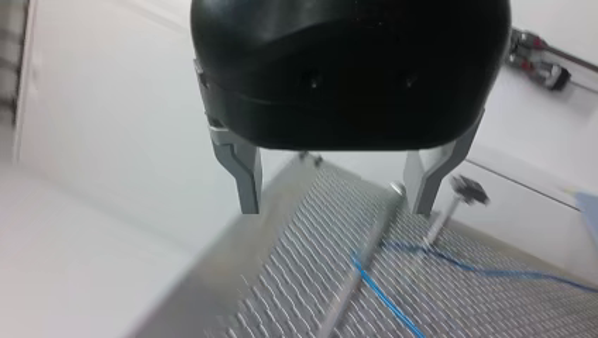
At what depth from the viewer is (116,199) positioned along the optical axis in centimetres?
149.9

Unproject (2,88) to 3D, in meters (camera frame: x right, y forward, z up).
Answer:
(-1.200, 1.703, 0.376)

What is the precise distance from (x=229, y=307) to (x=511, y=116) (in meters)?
1.262

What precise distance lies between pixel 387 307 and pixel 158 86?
1.108 metres

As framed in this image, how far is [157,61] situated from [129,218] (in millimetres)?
568

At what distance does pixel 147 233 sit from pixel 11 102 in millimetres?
814

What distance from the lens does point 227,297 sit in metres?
0.371

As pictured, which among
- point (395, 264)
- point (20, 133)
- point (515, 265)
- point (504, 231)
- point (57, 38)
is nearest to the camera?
point (395, 264)

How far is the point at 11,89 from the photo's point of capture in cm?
169.3

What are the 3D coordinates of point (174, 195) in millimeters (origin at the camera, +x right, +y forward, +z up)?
(-435, 1440, -43)

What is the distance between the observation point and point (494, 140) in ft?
4.542

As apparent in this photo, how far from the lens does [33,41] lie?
1381mm

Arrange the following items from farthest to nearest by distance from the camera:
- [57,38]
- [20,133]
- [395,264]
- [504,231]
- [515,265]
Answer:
[20,133]
[57,38]
[504,231]
[515,265]
[395,264]

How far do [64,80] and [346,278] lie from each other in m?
1.317

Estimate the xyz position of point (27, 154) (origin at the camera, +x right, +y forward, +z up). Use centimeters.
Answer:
(-98.3, 152.9, 10.0)

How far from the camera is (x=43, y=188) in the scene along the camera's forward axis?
4.939ft

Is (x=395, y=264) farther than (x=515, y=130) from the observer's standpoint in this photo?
No

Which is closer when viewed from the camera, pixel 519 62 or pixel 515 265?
pixel 515 265

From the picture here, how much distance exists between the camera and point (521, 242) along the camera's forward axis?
1236 mm

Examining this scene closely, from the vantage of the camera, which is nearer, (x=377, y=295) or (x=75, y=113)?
(x=377, y=295)

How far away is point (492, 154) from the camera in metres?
1.366

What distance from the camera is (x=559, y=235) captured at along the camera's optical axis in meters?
1.204

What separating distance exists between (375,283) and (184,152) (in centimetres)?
103.1
